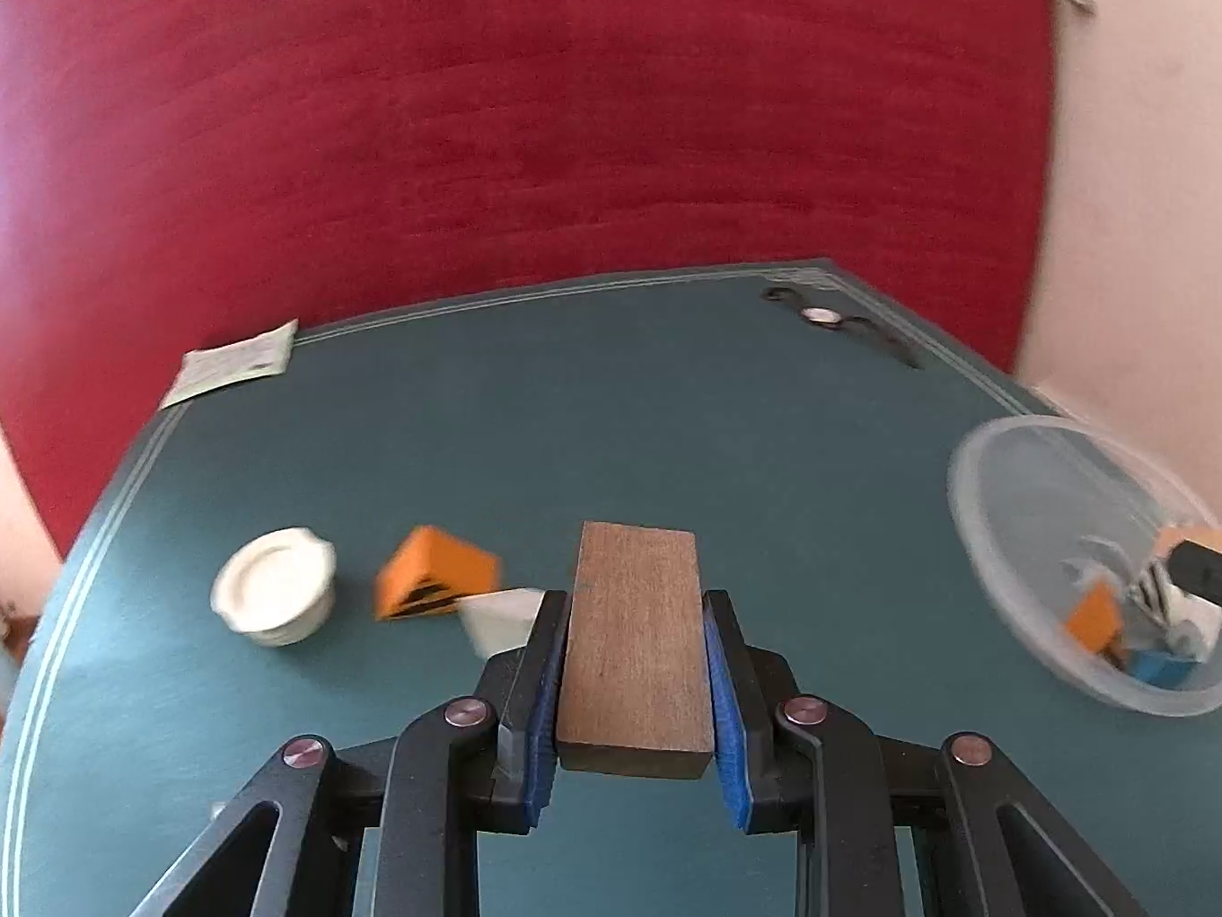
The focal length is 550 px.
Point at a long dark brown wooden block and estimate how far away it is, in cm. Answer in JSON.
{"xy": [636, 704], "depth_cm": 9.1}
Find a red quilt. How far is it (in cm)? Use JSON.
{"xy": [271, 76], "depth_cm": 35.8}
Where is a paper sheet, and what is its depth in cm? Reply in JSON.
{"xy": [261, 356], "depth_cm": 44.2}
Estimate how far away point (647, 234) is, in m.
0.576
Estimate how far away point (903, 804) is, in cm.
6.2
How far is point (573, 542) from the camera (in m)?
0.270
